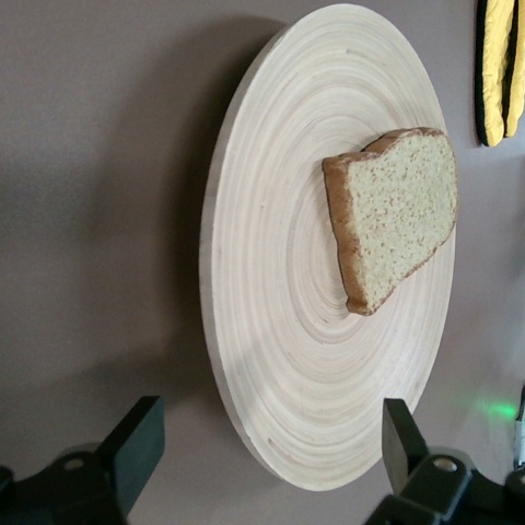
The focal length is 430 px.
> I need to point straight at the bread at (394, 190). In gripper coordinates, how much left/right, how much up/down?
The gripper should go 8.1 cm right and 10.5 cm up.
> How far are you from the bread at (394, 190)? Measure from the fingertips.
My estimate: 21.0 cm.
